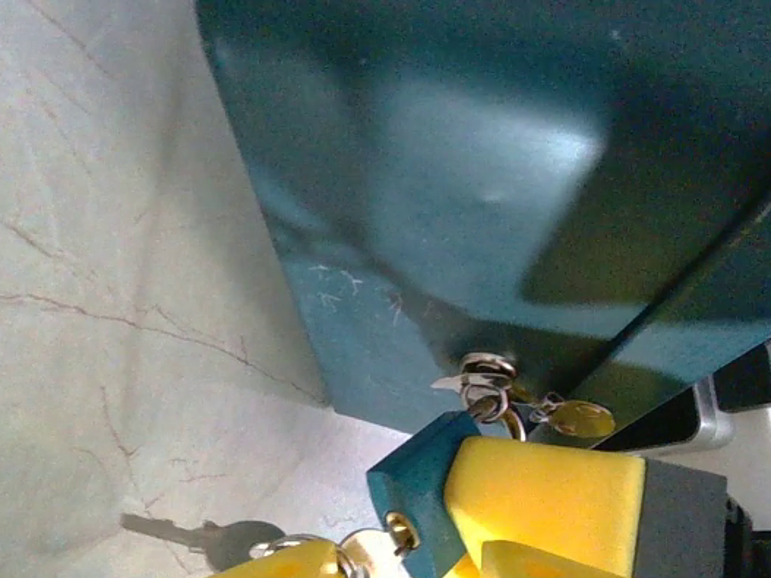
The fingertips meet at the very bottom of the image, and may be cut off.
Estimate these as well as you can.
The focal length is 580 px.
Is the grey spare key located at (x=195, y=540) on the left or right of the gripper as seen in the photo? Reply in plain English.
From what I can see, left.
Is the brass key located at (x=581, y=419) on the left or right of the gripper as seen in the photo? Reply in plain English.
From what I can see, right.
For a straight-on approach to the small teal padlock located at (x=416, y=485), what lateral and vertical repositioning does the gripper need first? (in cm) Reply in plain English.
Shift it 0.1 cm right and 0.5 cm up.
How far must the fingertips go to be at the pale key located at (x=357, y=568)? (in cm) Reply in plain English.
It measures 1.0 cm.
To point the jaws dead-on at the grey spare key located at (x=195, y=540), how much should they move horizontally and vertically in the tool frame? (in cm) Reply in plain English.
It's 4.9 cm left and 2.5 cm down.
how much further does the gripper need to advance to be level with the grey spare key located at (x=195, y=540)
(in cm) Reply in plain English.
About 3.2 cm, forward only.
